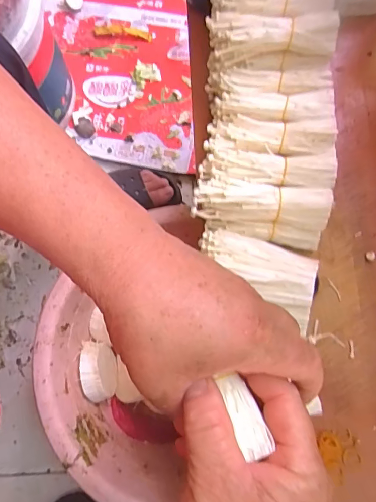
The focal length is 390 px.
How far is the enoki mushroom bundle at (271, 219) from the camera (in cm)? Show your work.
Opposite edges: (191, 210), (328, 220)
True size ≈ 13.4 cm
Size in the image = √((328 - 191)² + (220 - 210)²) = 137 px
Depth = focal length × true size / size in the image = 390 × 13.4 / 137 = 38.1 cm
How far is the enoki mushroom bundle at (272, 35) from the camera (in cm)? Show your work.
Opposite edges: (210, 40), (336, 39)
True size ≈ 12.3 cm
Size in the image = √((336 - 210)² + (40 - 39)²) = 126 px
Depth = focal length × true size / size in the image = 390 × 12.3 / 126 = 38.1 cm
